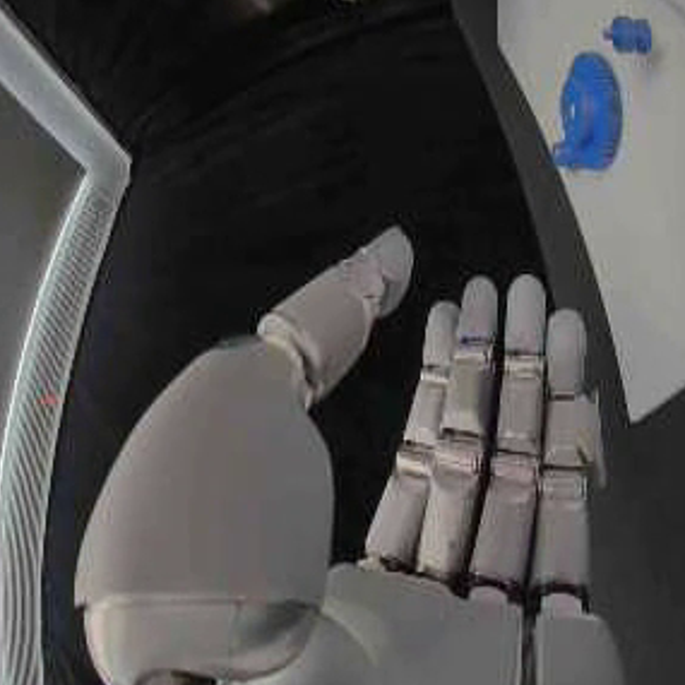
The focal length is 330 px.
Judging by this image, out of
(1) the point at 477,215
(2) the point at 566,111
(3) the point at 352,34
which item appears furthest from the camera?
(3) the point at 352,34

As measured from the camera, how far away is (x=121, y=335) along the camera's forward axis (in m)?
0.95

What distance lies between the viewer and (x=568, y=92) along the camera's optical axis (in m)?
0.14

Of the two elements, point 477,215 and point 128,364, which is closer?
point 477,215

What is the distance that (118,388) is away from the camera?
904 mm

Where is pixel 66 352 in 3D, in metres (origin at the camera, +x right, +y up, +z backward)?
(-1.147, -0.004, -1.091)

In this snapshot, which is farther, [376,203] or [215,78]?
[215,78]

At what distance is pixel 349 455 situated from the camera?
58.7 centimetres

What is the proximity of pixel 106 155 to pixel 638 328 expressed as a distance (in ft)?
5.31

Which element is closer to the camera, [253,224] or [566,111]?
[566,111]

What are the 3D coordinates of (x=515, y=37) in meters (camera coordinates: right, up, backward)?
(0.165, 0.244, -0.248)

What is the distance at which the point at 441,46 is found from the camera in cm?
69.6

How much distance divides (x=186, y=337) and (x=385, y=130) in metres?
0.63

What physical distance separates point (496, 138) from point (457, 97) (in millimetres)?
129

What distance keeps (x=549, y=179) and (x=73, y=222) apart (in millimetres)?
1537

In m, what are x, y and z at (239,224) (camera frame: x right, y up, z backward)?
(-0.262, 0.243, -0.806)

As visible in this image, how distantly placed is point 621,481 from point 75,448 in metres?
1.49

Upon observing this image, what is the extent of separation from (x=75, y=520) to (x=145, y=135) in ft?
3.97

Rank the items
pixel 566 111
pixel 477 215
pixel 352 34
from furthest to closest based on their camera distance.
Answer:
pixel 352 34
pixel 477 215
pixel 566 111

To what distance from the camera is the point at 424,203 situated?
0.62 metres

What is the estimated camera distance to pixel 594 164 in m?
0.15

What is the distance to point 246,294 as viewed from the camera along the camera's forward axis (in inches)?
29.27

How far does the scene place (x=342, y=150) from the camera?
72.9 cm
